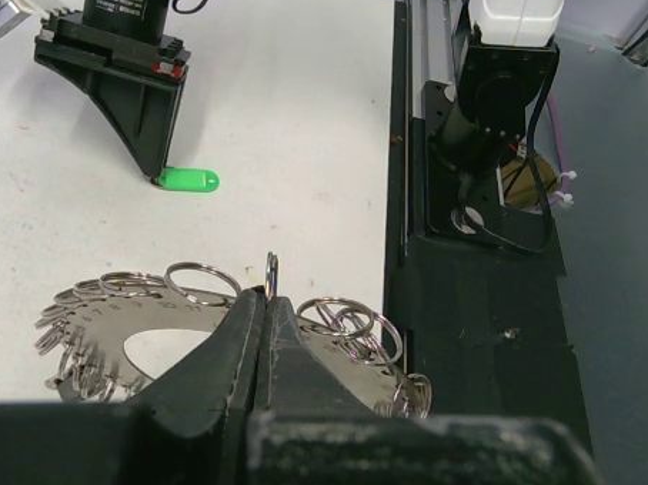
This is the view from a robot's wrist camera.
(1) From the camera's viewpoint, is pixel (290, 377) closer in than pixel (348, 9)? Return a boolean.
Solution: True
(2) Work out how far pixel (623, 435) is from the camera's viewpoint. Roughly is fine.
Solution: 422 mm.
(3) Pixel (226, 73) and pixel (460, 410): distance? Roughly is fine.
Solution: 370 mm.
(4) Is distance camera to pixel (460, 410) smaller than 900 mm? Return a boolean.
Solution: True
